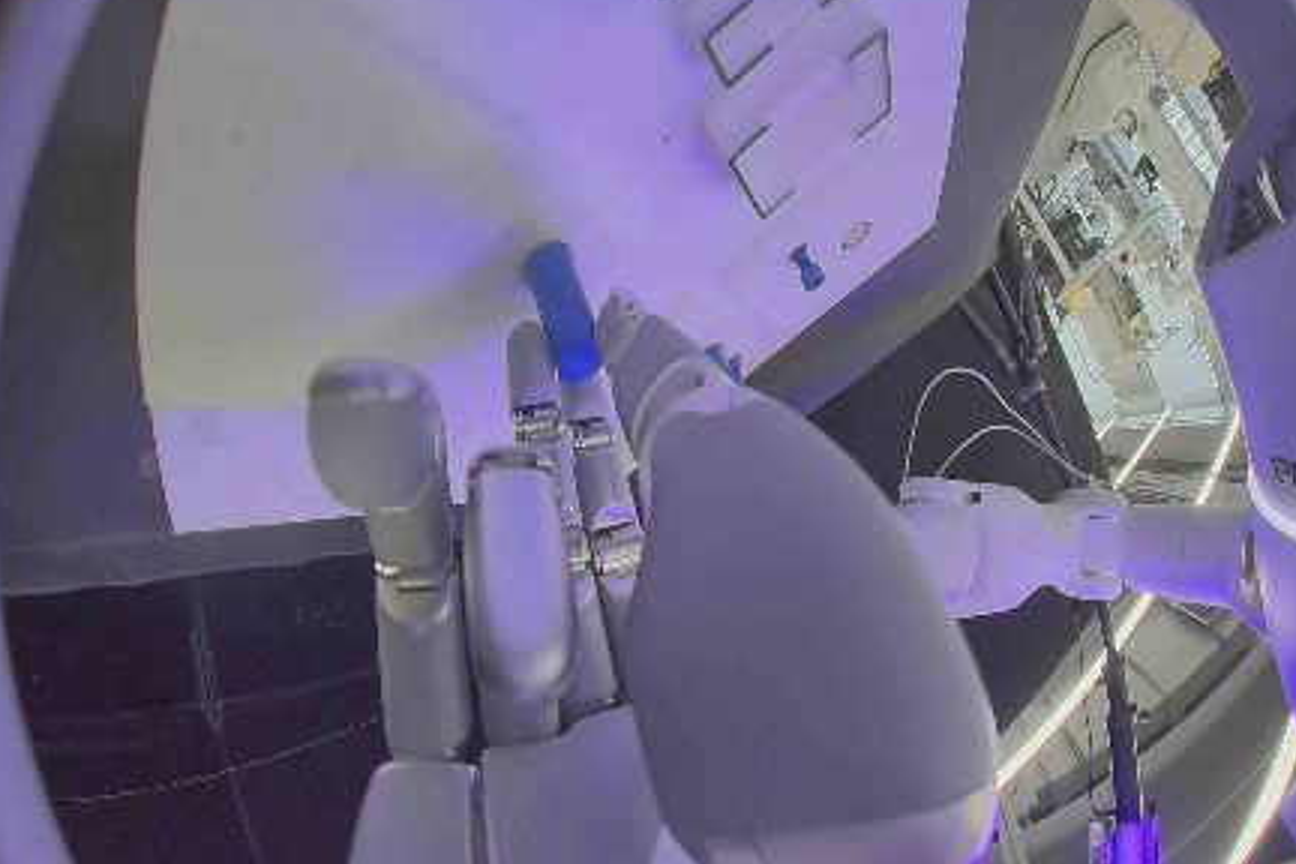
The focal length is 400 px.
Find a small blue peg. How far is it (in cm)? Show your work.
Location: (559, 307)
Opposite edges: (542, 244), (585, 378)
Size in the image = sqrt((585 - 542)^2 + (378 - 244)^2) = 141 px
Physical size ≈ 4.6 cm
Depth = focal length * physical size / size in the image = 400 * 4.6 / 141 = 13.0 cm
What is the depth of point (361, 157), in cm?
7.5
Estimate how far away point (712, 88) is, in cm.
11.8
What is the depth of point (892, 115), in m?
0.159
